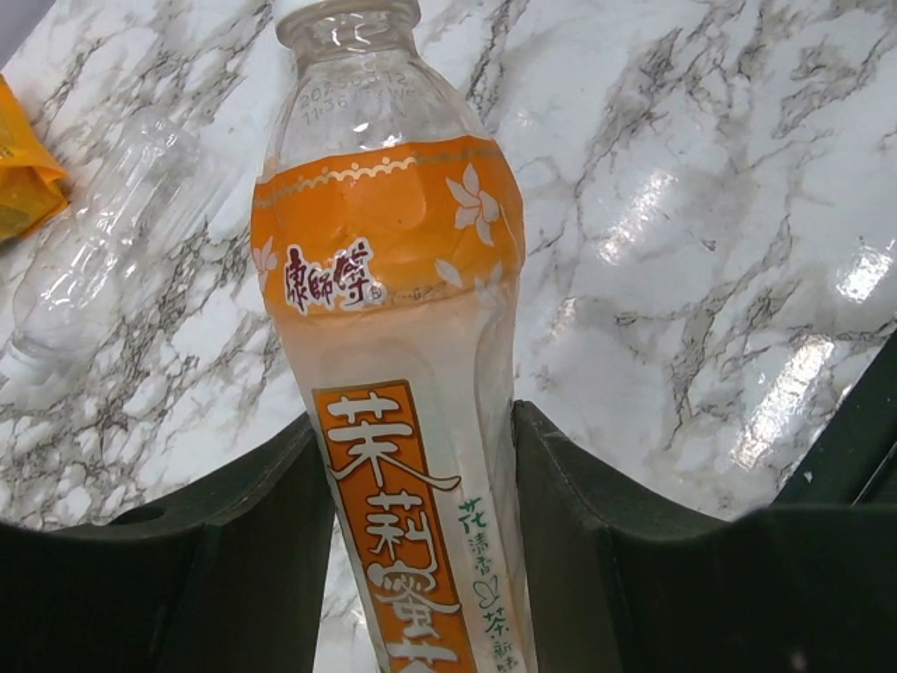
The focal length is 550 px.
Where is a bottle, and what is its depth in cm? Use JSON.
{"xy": [387, 209], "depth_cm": 9.8}
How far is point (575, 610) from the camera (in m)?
0.072
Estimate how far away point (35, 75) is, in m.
0.485
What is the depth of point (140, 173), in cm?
43.8
